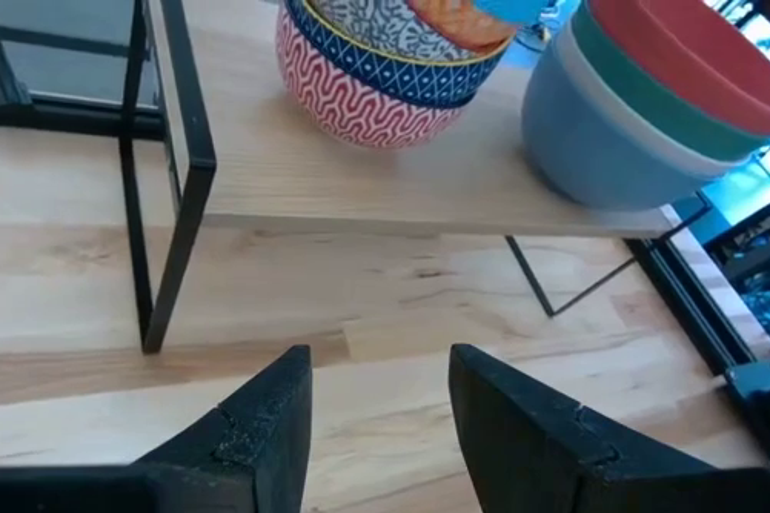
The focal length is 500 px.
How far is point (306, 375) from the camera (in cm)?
9.1
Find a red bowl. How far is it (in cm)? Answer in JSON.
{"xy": [733, 97], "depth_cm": 26.7}
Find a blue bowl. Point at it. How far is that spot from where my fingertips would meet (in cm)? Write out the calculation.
Where the fingertips would meet: at (382, 368), depth ≈ 11.0 cm
Blue bowl: at (597, 168), depth ≈ 33.3 cm
Forward = object depth - fingertip depth = 33.3 - 11.0 = 22.3 cm
Right of the fingertips ≈ 16.5 cm
Down from the fingertips ≈ -9.5 cm
Total distance = sqrt(forward^2 + right^2 + down^2) = sqrt(22.3^2 + 16.5^2 + (-9.5)^2) = 29.3 cm
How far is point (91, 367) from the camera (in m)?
0.32
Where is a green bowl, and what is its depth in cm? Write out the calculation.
Position in the image: (720, 140)
Edges: (573, 29), (746, 155)
Apparent size = sqrt((746 - 573)^2 + (155 - 29)^2) = 214 px
Actual size ≈ 13.0 cm
Distance = focal length * actual size / apparent size = 500 * 13.0 / 214 = 30.4 cm
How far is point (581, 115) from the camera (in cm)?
31.7
